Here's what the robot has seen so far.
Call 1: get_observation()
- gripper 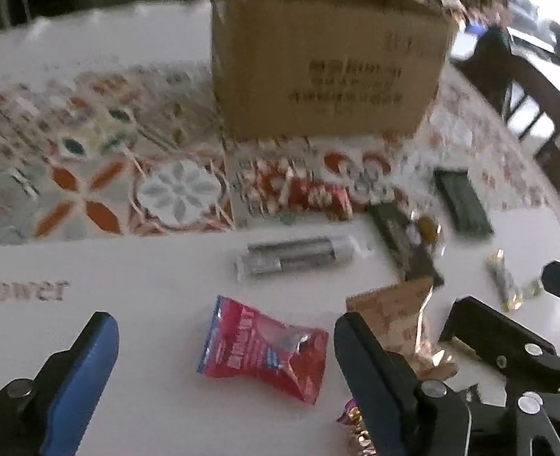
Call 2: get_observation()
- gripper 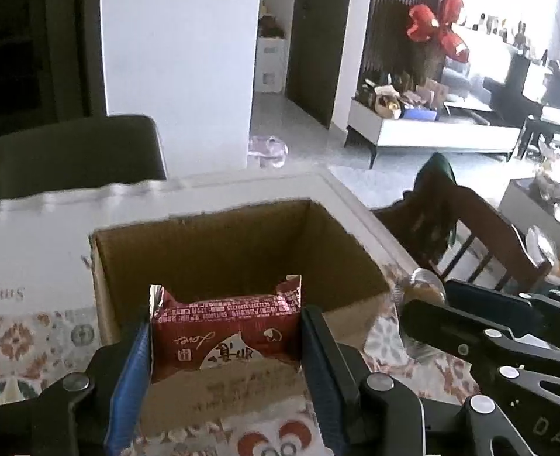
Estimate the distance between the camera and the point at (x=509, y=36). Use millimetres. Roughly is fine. 2572
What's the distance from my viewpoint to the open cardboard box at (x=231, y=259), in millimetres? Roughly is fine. 384
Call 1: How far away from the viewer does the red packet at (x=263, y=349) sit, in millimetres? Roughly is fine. 214
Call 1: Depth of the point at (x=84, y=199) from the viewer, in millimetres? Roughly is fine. 286
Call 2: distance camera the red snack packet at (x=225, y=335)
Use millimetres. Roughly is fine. 106
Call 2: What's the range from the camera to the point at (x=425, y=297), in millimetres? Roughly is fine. 150
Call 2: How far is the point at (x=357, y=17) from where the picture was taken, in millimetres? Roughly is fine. 2253
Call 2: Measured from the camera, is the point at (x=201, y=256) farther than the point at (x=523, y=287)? Nope.
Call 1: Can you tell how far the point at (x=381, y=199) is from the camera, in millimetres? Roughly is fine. 337
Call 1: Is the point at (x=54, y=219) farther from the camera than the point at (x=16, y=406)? Yep.
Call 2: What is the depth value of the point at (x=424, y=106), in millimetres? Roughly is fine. 2367
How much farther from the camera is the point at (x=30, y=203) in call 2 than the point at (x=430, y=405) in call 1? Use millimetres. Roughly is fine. 467
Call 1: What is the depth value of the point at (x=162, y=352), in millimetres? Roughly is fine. 222
